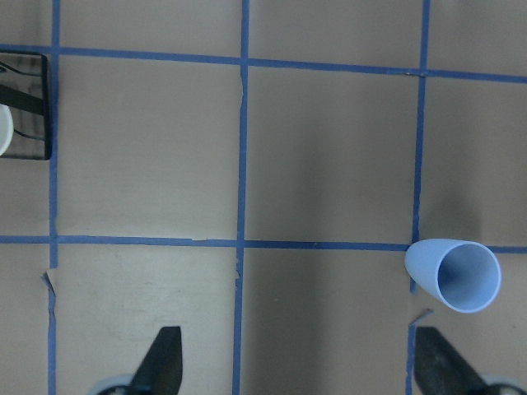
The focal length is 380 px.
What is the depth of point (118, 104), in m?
0.511
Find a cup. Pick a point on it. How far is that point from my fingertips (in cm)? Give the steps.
Where the fingertips would meet: pixel (295, 335), depth ≈ 16.0 cm
Cup: pixel (458, 271), depth ≈ 49.4 cm
Ahead = object depth - fingertip depth = 49.4 - 16.0 = 33.4 cm
Right of the fingertips ≈ 23.6 cm
Down from the fingertips ≈ 3.8 cm
Total distance = √(ahead² + right² + down²) = √(33.4² + 23.6² + 3.8²) = 41.1 cm
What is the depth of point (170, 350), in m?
0.129
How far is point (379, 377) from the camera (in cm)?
51.3
